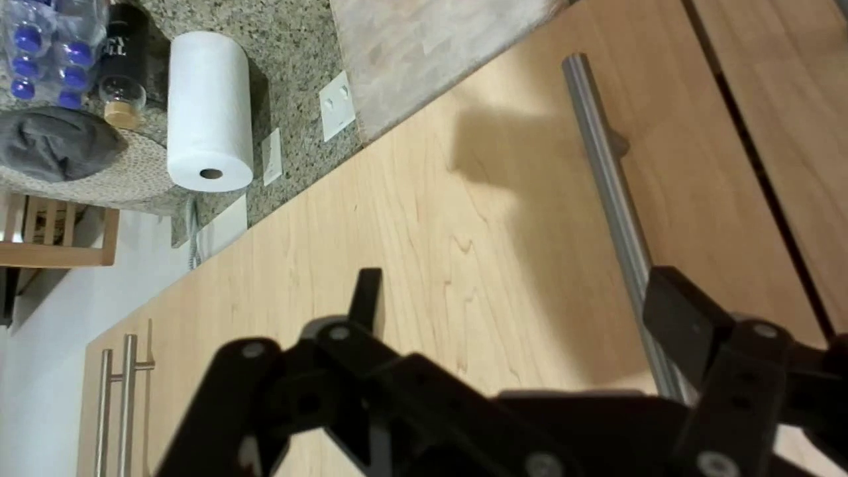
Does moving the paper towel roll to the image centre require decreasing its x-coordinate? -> No.
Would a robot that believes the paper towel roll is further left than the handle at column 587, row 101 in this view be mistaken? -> No.
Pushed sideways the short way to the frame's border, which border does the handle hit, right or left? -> Right.
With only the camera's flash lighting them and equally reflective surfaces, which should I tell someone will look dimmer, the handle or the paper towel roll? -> The paper towel roll.
